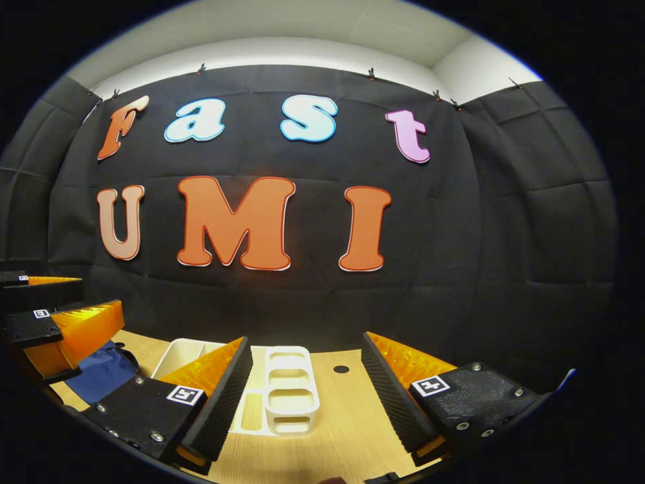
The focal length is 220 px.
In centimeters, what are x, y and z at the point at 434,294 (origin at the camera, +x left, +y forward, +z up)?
(-45.3, 76.4, -23.1)

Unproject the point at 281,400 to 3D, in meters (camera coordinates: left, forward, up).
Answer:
(0.068, 0.310, -0.352)

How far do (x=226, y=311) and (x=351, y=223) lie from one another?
52.6 cm

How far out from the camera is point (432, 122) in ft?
2.378

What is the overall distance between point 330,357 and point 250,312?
36.0 cm

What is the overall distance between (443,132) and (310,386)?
3.651ft

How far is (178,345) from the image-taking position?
416mm

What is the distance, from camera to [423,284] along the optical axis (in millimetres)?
756

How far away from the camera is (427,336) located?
780mm

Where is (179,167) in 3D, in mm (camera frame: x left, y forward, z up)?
(464, 567, 291)

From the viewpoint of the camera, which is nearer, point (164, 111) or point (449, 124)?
point (164, 111)

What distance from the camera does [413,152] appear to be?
2.323ft

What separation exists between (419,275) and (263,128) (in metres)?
0.808

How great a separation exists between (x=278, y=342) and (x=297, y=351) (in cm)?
26.3

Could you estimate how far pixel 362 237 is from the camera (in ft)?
2.268

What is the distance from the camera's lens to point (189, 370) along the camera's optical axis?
0.258ft

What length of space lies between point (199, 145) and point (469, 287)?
1.240 m

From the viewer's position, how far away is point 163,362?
1.084ft

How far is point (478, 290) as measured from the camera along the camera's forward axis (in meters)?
0.778
